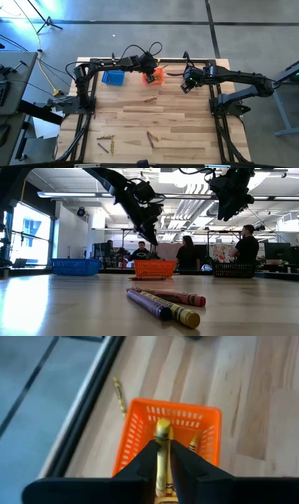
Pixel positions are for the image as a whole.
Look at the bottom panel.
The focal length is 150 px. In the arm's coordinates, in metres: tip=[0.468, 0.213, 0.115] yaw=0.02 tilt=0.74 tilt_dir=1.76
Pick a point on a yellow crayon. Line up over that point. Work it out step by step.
Yellow crayon: pixel (162, 448)
Going straight down, the gripper lands at: (171, 464)
Offset right in the picture: about -0.001 m
Offset up in the picture: about 0.000 m
Picture right, in the arm's axes = (cos(yaw), sin(yaw)) = (cos(0.02), sin(0.02)) = (1.000, 0.020)
Picture up, in the arm's axes = (-sin(yaw), cos(yaw)) = (-0.020, 1.000)
Move = offset right * picture right + offset up * picture up = -0.001 * (1.000, 0.020) + 0.000 * (-0.020, 1.000) = (-0.001, 0.000) m
Goal = tip + move = (0.468, 0.213) + (-0.001, 0.000) = (0.467, 0.213) m
Length of the move = sqrt((-0.001)^2 + 0.000^2) = 0.001 m
Lined up already (within 0.02 m)? 0.001 < 0.02, so yes
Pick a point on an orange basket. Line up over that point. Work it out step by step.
Orange basket: pixel (135, 422)
Going straight down, the gripper lands at: (171, 464)
Offset right in the picture: about -0.045 m
Offset up in the picture: about 0.056 m
Picture right, in the arm's axes = (cos(yaw), sin(yaw)) = (cos(0.02), sin(0.02)) = (1.000, 0.020)
Picture up, in the arm's axes = (-sin(yaw), cos(yaw)) = (-0.020, 1.000)
Move = offset right * picture right + offset up * picture up = -0.045 * (1.000, 0.020) + 0.056 * (-0.020, 1.000) = (-0.046, 0.055) m
Goal = tip + move = (0.468, 0.213) + (-0.046, 0.055) = (0.422, 0.268) m
Length of the move = sqrt((-0.046)^2 + 0.055^2) = 0.072 m
Lined up already (within 0.02 m)? 0.072 >= 0.02, so no
